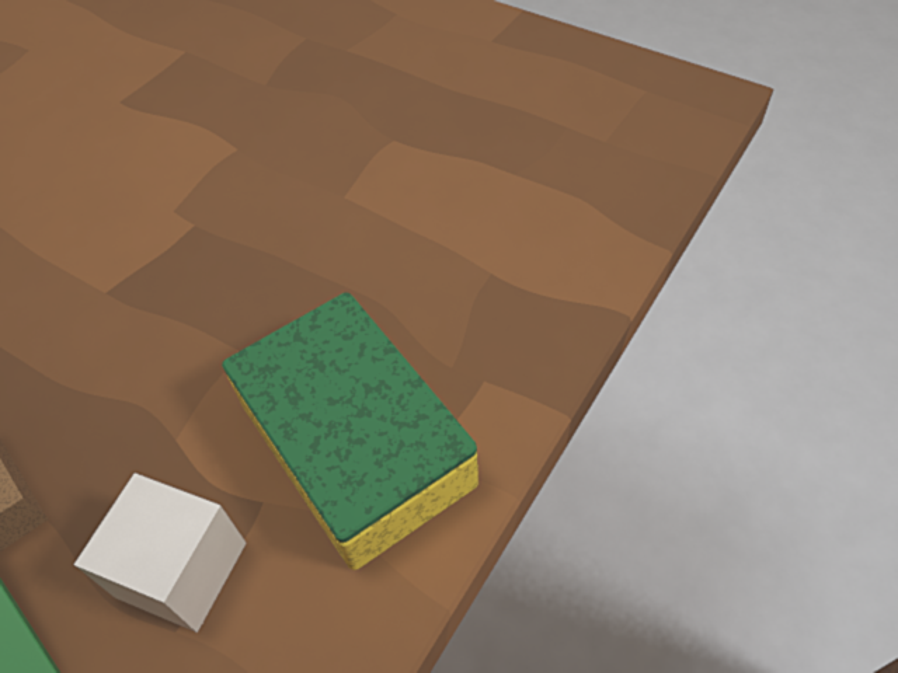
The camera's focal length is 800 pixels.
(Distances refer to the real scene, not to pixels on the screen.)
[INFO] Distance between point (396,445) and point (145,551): 3.9 in
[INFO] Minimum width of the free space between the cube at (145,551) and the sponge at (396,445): 1.1 in
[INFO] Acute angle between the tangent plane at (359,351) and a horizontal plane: 0 deg
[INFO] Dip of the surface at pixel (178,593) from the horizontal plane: 89 deg
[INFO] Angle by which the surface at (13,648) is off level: 16 deg
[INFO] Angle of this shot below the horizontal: 55 deg
